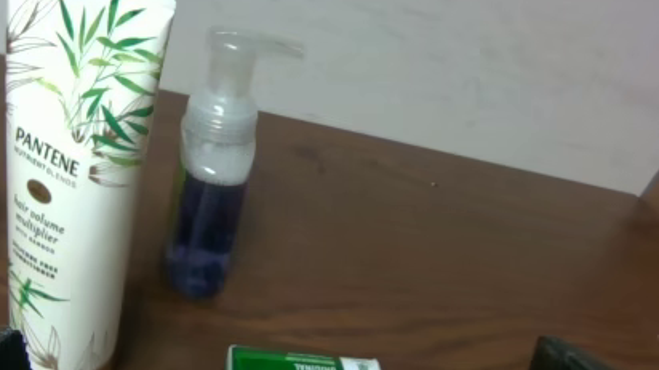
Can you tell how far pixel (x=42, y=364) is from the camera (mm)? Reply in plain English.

The depth of pixel (x=42, y=364) is 225 millimeters.

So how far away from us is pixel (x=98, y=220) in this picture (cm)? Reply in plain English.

Pixel (x=98, y=220) appears at a camera distance of 19.0 centimeters.

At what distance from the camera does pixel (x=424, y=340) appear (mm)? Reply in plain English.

The distance between the lens and pixel (x=424, y=340) is 369 millimeters.

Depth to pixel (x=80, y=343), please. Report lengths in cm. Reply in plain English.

Pixel (x=80, y=343) lies at roughly 22.2 centimeters from the camera.

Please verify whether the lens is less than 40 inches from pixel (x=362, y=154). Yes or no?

yes

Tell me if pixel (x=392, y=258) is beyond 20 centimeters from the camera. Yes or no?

yes

